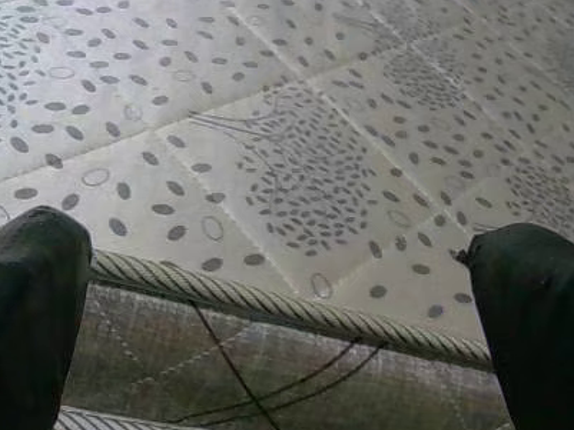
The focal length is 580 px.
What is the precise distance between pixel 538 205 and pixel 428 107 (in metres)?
0.081

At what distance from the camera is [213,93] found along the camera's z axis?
0.285 meters

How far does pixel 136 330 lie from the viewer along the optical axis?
21.1 cm

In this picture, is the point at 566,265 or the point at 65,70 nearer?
the point at 566,265

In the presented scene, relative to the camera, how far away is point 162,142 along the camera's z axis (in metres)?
0.254

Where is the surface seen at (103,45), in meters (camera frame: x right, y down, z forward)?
(-0.089, -0.083, 0.277)

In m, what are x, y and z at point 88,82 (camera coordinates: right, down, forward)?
(-0.090, -0.060, 0.258)

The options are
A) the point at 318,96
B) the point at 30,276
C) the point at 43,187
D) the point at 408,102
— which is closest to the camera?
the point at 30,276

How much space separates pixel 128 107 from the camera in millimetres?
258

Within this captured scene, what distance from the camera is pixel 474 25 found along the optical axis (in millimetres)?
441

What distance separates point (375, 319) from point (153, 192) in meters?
0.104

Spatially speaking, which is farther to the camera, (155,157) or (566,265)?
(155,157)

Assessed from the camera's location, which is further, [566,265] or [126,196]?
[126,196]

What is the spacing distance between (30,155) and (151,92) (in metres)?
0.069

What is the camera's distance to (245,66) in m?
0.308

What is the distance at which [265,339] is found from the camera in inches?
8.76

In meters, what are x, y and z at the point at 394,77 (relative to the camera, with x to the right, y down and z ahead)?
(0.064, -0.082, 0.355)

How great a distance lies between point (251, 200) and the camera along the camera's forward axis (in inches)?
9.96

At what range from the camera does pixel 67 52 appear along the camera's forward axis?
0.869 feet

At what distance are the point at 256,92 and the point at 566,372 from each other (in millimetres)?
242

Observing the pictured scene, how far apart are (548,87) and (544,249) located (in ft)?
1.244

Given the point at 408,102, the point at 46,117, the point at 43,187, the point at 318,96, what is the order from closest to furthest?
the point at 43,187
the point at 46,117
the point at 318,96
the point at 408,102

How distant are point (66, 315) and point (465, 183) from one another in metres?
0.269
